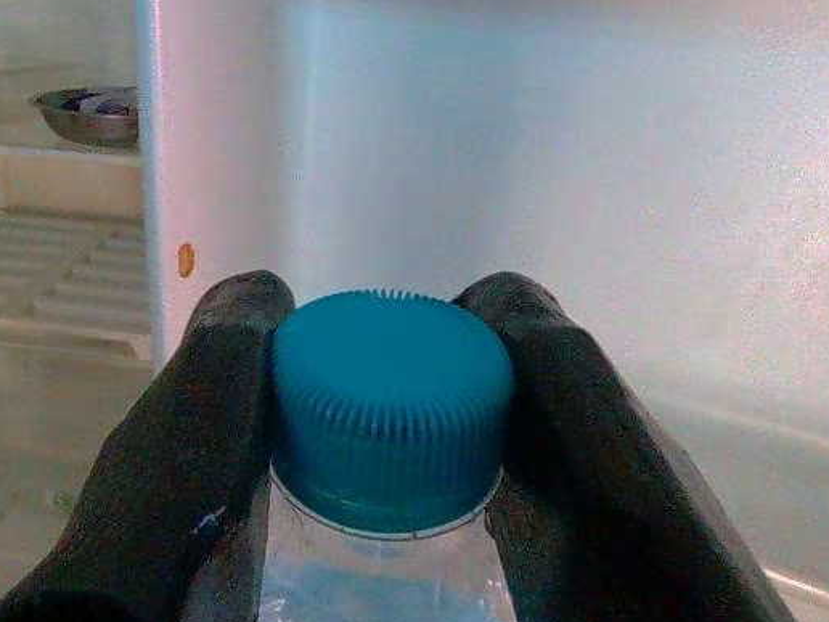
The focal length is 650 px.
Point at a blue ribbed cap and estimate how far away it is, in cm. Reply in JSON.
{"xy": [396, 381], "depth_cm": 7.0}
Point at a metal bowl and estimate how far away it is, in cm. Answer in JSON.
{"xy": [77, 127], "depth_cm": 46.9}
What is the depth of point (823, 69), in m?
0.175
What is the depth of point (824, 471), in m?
0.203
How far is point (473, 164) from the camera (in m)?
0.226
